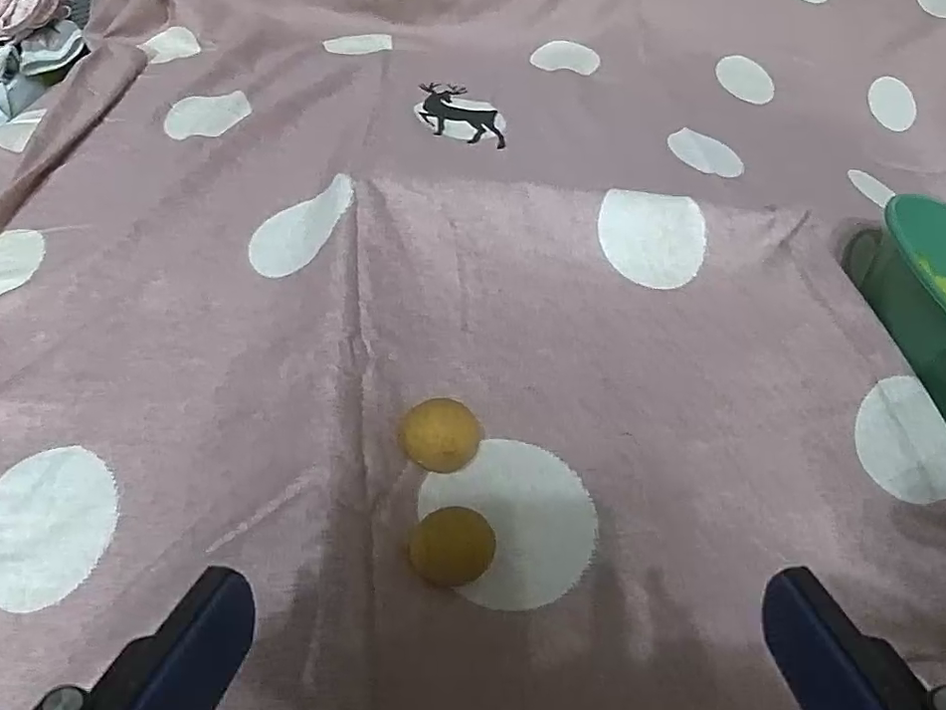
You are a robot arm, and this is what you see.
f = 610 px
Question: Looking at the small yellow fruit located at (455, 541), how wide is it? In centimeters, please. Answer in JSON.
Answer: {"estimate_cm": 2.8}

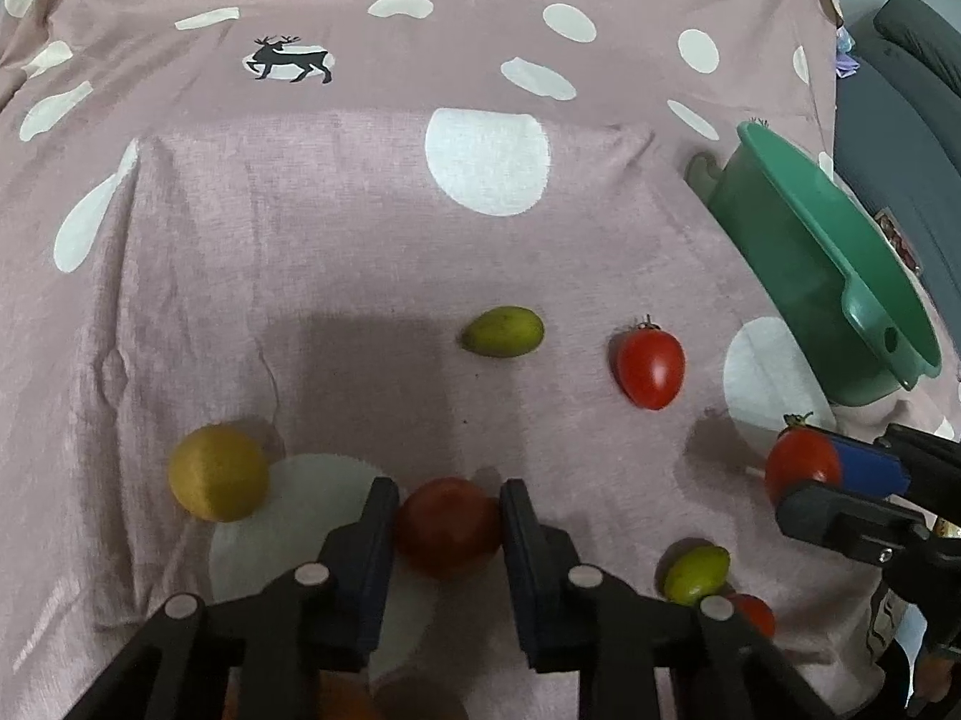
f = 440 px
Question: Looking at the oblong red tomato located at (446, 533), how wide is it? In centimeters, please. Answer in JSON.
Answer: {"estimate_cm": 2.6}

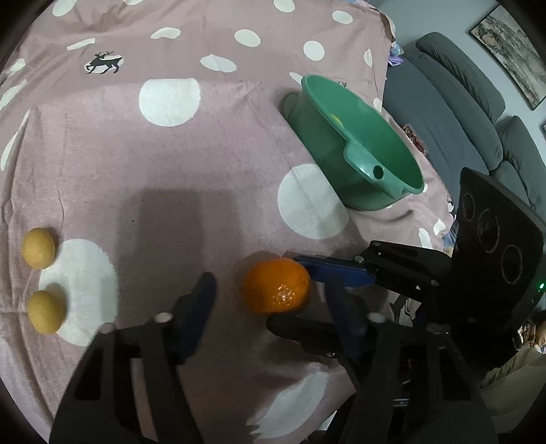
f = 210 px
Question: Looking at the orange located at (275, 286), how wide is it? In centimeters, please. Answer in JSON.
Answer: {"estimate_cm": 4.1}

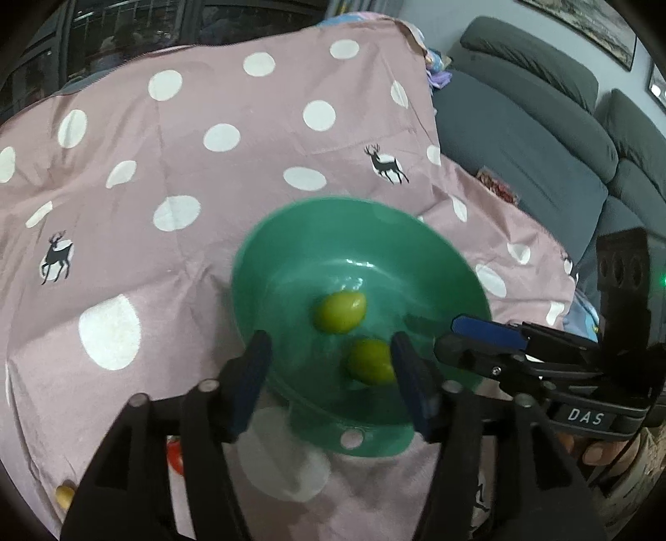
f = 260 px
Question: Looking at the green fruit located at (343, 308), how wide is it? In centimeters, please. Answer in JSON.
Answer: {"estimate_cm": 4.1}

